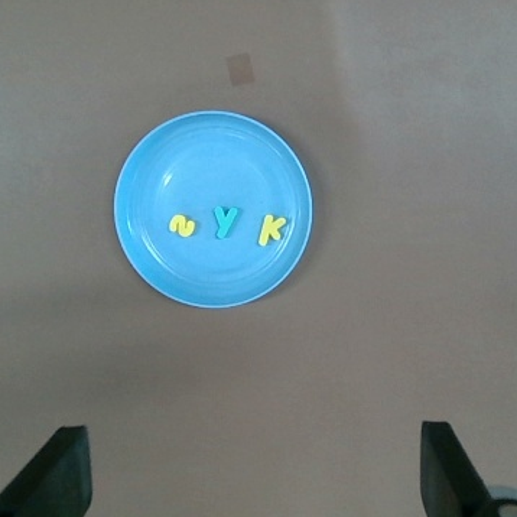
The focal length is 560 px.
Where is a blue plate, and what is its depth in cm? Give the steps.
Location: (211, 275)
Edges: (114, 210), (312, 210)
Span in the image = 312 − 114 = 198 px
Real span ≈ 19.9 cm
Depth = focal length × real span ÷ span in the image = 560 × 19.9 ÷ 198 = 56.3 cm
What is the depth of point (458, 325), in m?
0.598
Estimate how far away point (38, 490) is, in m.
0.119
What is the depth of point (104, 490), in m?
0.617
